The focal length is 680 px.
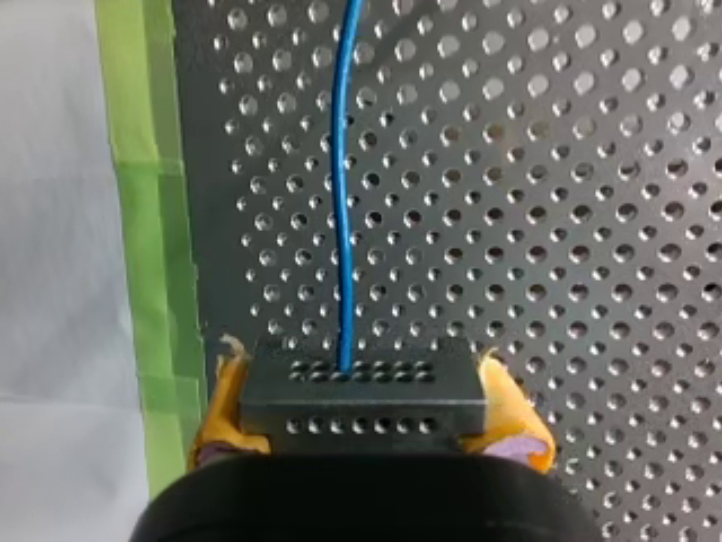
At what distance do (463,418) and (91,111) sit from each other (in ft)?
1.02

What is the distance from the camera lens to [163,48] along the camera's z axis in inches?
13.43

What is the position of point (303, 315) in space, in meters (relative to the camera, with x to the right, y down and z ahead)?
(-0.032, 0.024, 0.372)

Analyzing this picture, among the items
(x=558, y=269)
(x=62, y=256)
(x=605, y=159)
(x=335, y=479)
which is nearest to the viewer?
(x=335, y=479)

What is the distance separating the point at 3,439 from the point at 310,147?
298 millimetres

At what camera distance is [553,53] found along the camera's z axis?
0.31 meters

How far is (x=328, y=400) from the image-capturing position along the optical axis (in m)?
0.12

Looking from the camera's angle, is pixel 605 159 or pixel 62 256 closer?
pixel 605 159

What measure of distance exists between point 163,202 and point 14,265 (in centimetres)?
11.5

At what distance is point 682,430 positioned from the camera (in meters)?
0.35

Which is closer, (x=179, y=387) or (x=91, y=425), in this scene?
(x=179, y=387)

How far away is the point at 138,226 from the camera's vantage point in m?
0.37

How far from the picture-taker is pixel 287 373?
0.13 m

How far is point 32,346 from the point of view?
0.42 metres

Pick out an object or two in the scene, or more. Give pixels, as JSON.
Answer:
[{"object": "blue cable", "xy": [344, 170]}]

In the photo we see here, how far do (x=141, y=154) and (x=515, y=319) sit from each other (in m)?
0.21

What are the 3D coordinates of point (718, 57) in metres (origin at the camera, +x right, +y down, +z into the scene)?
(0.153, -0.091, 0.298)

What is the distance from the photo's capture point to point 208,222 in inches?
14.39
